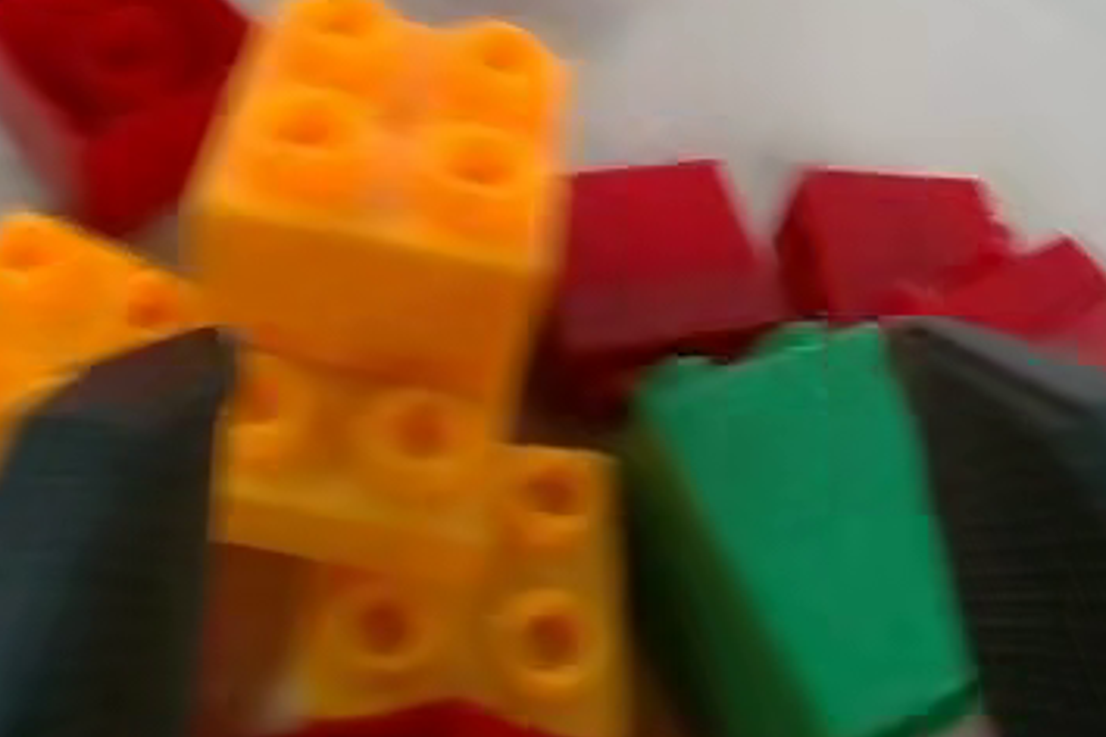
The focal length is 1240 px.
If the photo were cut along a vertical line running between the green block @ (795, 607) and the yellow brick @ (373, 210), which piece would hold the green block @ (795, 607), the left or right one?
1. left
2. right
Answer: 2
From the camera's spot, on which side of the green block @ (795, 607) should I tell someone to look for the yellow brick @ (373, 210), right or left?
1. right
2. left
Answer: 2
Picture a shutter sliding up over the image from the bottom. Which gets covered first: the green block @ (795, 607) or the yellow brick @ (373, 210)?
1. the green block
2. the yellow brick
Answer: 1
